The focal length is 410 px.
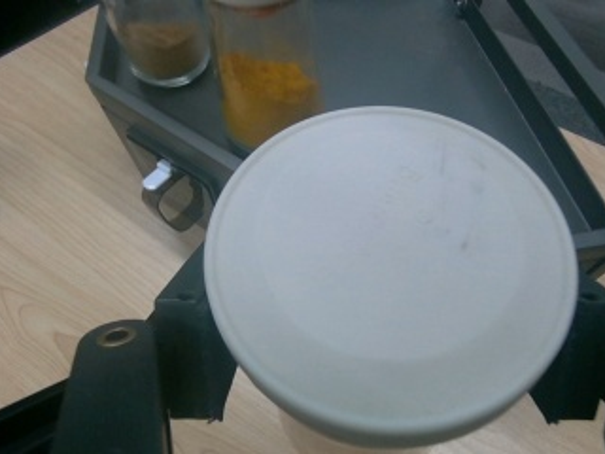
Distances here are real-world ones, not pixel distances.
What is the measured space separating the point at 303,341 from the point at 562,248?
0.05 metres

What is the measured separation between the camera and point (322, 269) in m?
0.07

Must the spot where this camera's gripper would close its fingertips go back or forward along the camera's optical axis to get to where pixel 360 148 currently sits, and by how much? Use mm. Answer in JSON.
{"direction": "back", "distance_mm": 29}

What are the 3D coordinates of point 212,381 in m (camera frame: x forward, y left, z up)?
(0.075, 0.016, -0.028)

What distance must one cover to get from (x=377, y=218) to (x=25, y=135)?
462mm

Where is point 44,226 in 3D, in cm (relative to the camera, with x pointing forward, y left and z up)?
(36.7, 22.0, 0.1)

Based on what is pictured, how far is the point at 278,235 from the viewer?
7.4 cm

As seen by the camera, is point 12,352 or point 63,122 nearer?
point 12,352

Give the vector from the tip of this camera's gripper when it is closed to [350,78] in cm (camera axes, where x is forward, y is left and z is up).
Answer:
(17.1, -1.7, 10.9)

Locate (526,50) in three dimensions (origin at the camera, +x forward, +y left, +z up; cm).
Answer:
(141.2, -80.3, 63.5)

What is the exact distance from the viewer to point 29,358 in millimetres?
307

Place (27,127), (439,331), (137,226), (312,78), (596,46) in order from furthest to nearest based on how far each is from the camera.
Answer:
(596,46) → (27,127) → (137,226) → (312,78) → (439,331)

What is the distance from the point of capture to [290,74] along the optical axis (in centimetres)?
20.4

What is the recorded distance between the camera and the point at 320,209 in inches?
2.99

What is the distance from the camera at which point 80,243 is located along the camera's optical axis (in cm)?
35.6

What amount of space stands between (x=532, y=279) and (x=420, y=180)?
1.03 inches

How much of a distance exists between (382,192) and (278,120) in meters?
0.16

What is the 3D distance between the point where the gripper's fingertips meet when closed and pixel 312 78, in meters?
0.14

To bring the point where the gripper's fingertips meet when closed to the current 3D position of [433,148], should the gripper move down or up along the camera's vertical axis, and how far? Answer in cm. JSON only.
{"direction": "up", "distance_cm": 2.2}

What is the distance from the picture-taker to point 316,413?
0.06 metres

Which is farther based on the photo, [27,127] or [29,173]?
[27,127]

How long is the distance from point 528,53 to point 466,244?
1663 millimetres

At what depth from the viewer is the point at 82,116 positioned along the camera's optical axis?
43.6 cm

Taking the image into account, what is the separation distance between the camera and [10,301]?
1.084 ft

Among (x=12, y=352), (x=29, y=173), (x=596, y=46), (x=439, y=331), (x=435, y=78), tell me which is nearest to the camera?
(x=439, y=331)

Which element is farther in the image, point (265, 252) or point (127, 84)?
point (127, 84)

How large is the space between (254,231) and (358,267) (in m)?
0.02
